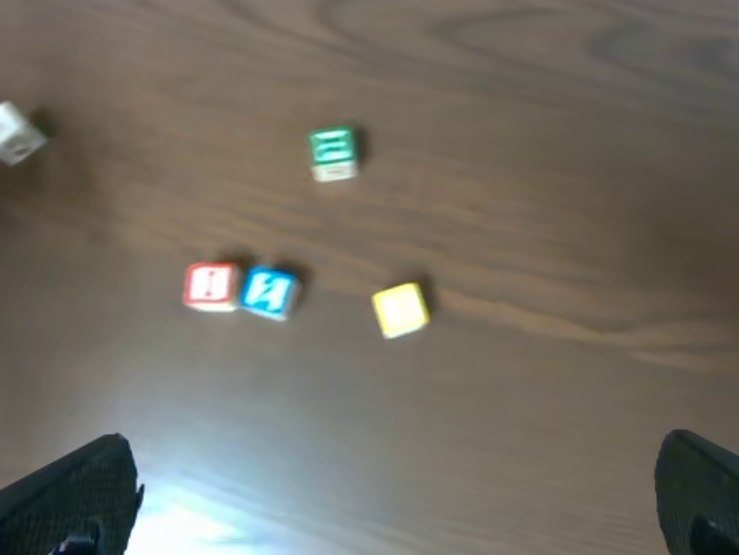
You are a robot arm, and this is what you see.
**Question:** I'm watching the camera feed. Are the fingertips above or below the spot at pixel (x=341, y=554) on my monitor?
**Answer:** Above

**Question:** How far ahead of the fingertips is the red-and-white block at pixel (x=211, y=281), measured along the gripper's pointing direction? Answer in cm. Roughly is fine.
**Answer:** Around 28 cm

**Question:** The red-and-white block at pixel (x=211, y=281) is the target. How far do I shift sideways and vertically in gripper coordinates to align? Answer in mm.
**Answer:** Left 129 mm, down 91 mm

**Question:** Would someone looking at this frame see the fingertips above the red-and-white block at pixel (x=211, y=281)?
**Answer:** No

